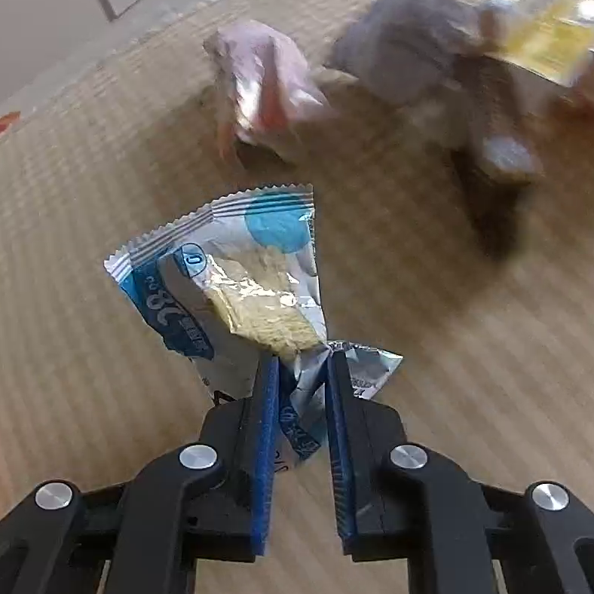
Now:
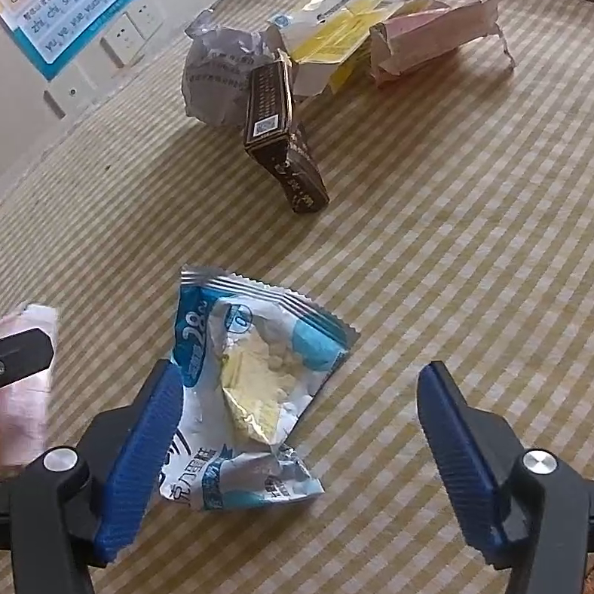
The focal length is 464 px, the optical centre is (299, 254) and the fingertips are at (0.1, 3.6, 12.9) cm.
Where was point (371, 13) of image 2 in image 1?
[574, 25]
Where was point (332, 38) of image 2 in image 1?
[537, 43]
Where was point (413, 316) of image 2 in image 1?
out of view
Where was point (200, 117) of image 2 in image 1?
[364, 83]
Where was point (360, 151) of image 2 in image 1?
[553, 192]
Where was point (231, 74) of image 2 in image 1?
[432, 50]
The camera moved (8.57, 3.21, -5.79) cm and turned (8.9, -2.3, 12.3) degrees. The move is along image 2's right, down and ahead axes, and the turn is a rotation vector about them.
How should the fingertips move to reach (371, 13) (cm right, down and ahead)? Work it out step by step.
Match in image 1: (574, 25)
Lens distortion: too large to triangulate
Depth by eye ≈ 26.6 cm
Right of the camera ≈ 4.6 cm
Down from the camera ≈ -15.5 cm
Offset = (right, down, depth) − fingertips = (4.6, -15.5, 26.6) − (0.1, 3.6, 12.9) = (4.5, -19.1, 13.7) cm
Between the fingers? no
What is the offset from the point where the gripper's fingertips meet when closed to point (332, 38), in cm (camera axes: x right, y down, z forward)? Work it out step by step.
Match in image 1: (537, 43)
Lens distortion: too large to triangulate
Depth by eye ≈ 25.8 cm
Right of the camera ≈ 2.0 cm
Down from the camera ≈ -13.0 cm
Offset = (right, down, depth) − fingertips = (2.0, -13.0, 25.8) − (0.1, 3.6, 12.9) = (1.9, -16.6, 12.9) cm
Between the fingers? no
